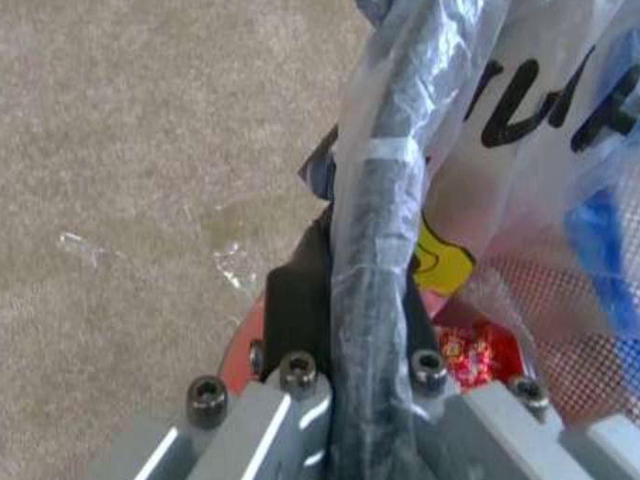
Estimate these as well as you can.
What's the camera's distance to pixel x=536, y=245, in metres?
0.220m
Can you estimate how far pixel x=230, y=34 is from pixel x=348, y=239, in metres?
0.587m
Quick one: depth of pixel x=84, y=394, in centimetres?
40.2cm
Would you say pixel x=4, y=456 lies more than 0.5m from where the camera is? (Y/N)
N
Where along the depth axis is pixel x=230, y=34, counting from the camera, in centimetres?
63.1cm
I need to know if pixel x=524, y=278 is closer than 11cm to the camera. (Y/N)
N
